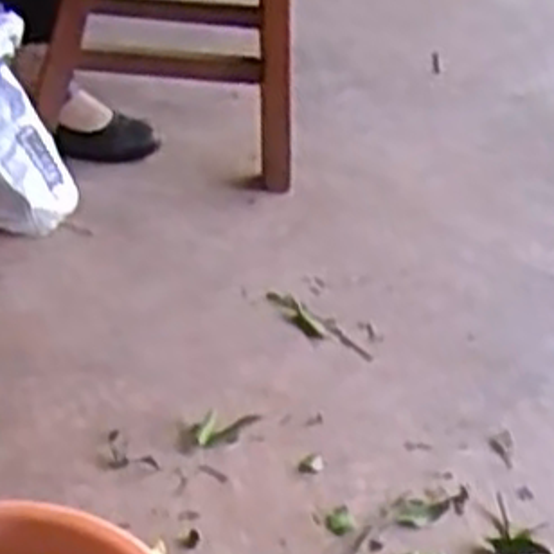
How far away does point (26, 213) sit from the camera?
4.739 feet

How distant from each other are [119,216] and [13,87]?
23.7 centimetres

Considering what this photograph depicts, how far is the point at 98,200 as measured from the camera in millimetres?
1569

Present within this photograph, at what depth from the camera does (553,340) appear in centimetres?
151.2

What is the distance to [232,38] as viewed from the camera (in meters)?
1.593

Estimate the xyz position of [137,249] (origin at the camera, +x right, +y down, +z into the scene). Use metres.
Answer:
(-0.171, -0.034, 1.506)

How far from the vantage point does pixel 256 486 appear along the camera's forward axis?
1193mm

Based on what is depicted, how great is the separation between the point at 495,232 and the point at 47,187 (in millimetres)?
616

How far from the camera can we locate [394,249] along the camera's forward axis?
63.39 inches

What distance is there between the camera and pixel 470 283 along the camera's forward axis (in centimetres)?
158.9

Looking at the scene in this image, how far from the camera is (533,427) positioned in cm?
134.8

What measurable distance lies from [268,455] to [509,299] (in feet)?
1.581

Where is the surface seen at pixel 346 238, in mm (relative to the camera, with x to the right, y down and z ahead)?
(88, -48, 1620)

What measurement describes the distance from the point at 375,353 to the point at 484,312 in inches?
7.75

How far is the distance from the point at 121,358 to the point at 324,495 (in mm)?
274

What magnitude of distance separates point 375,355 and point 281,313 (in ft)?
0.409

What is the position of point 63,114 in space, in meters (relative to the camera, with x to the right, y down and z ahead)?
(-0.286, -0.217, 1.654)

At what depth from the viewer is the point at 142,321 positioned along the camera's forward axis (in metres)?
1.375
